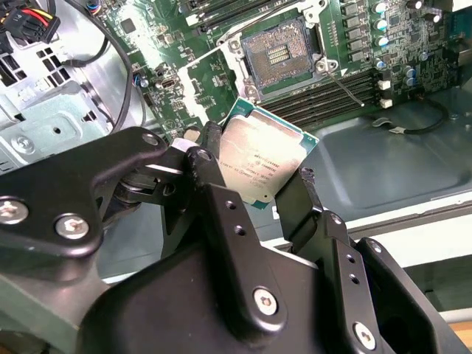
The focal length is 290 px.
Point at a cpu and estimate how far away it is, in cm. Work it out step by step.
Position in the image: (259, 163)
Endpoints: (221, 136), (291, 175)
Span in the image = sqrt((291 - 221)^2 + (175 - 136)^2) = 80 px
Physical span ≈ 4.2 cm
Depth = focal length * physical span / span in the image = 290 * 4.2 / 80 = 15.2 cm
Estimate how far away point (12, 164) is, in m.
0.257
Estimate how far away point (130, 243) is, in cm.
28.4
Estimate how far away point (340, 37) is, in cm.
26.7
